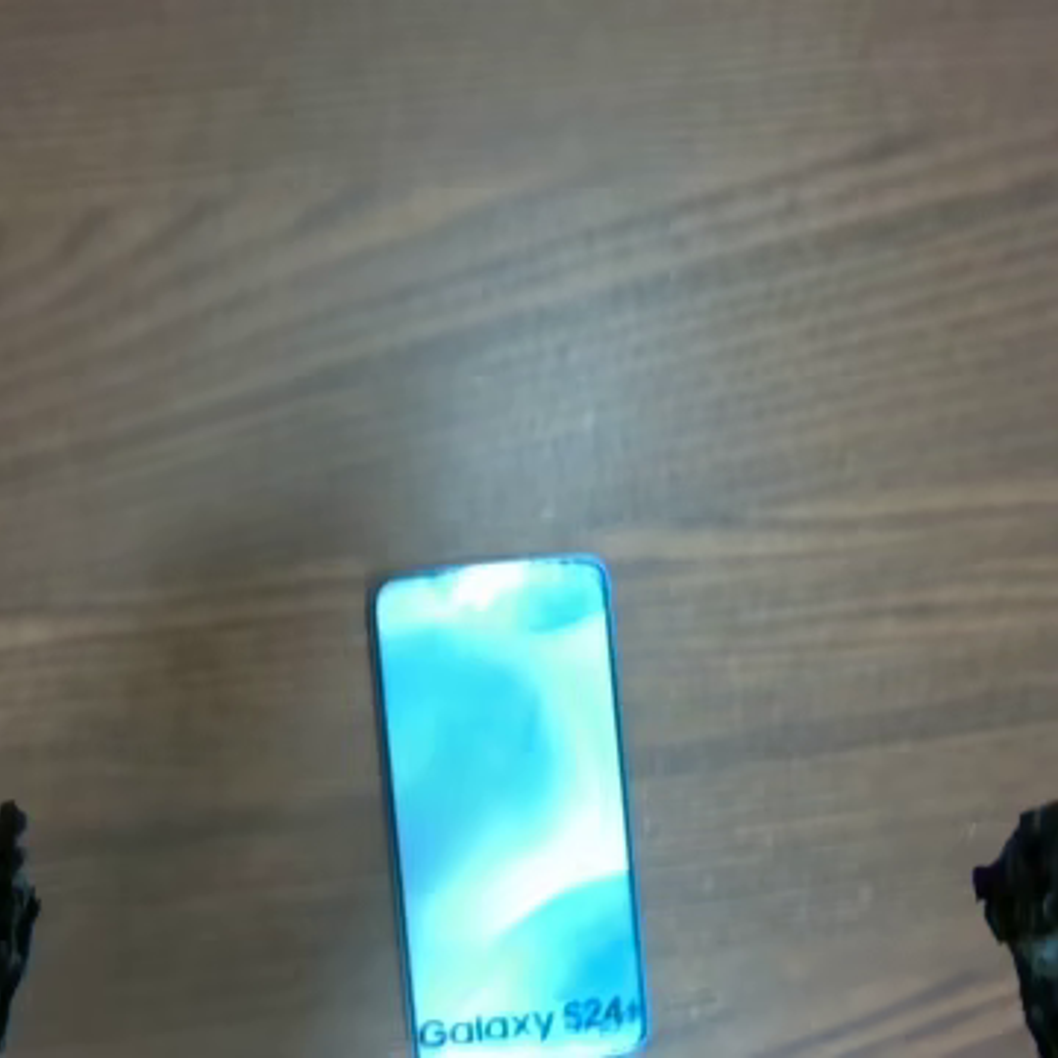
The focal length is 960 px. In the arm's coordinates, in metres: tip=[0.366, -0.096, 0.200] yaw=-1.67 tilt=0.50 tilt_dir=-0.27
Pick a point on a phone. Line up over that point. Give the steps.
Phone: pixel (492, 630)
Going straight down, the gripper lands at: (419, 661)
Gap right in the image ~ 0.022 m
Gap up in the image ~ 0.009 m
Image right, in the arm's axes = (cos(yaw), sin(yaw)) = (cos(-1.67), sin(-1.67)) = (-0.099, -0.995)
Image up, in the arm's axes = (-sin(yaw), cos(yaw)) = (0.995, -0.099)
Move = gap right * image right + gap up * image up = 0.022 * (-0.099, -0.995) + 0.009 * (0.995, -0.099) = (0.007, -0.023) m
Goal = tip + move = (0.366, -0.096) + (0.007, -0.023) = (0.373, -0.119) m
Length of the move = sqrt(0.007**2 + (-0.023)**2) = 0.024 m
Already lined up (within 0.02 m)? 0.024 >= 0.02, so no
